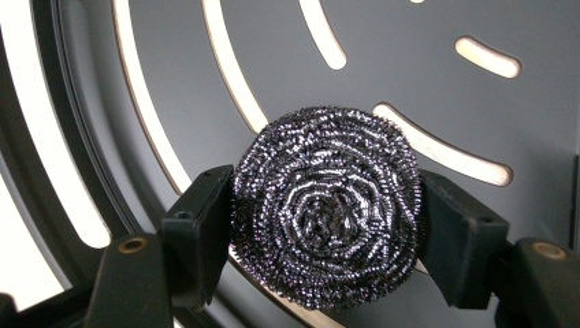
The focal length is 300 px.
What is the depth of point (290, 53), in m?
0.122
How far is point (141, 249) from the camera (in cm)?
6.1
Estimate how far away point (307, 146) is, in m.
0.070
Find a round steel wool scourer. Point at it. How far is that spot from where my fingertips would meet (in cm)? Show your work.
Where the fingertips would meet: pixel (313, 181), depth ≈ 11.2 cm
Round steel wool scourer: pixel (327, 238), depth ≈ 6.5 cm
Forward = object depth − fingertip depth = 6.5 − 11.2 = -4.7 cm
Right of the fingertips ≈ 0.0 cm
Down from the fingertips ≈ 1.0 cm
Distance = √(forward² + right² + down²) = √((-4.7)² + 0.0² + 1.0²) = 4.8 cm
